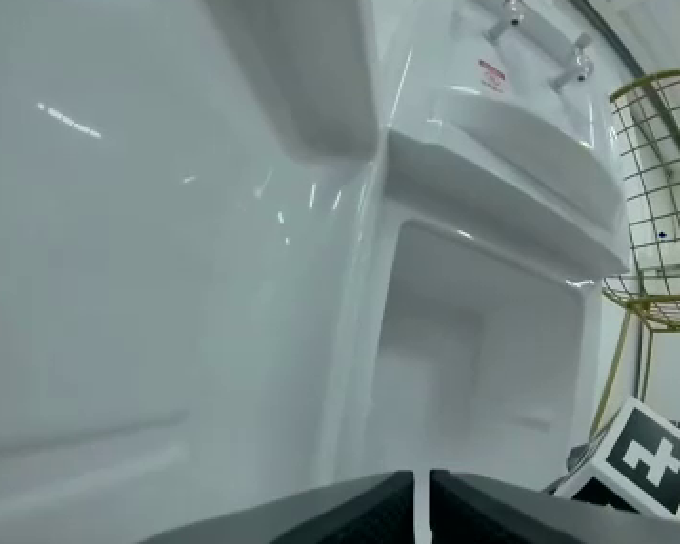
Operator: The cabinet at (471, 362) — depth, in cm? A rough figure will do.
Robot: It's about 37 cm away.
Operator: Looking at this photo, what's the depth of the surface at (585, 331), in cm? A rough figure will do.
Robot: The surface at (585, 331) sits about 23 cm away.
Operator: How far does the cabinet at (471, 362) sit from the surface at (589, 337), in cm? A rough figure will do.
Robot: roughly 17 cm
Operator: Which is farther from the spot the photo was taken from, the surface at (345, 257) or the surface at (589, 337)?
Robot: That's the surface at (589, 337).
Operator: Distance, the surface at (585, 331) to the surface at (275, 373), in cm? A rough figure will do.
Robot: I get 31 cm.
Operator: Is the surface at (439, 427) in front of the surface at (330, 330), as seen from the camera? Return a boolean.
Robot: false
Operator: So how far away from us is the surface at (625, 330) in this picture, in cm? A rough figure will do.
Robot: 32 cm or so.
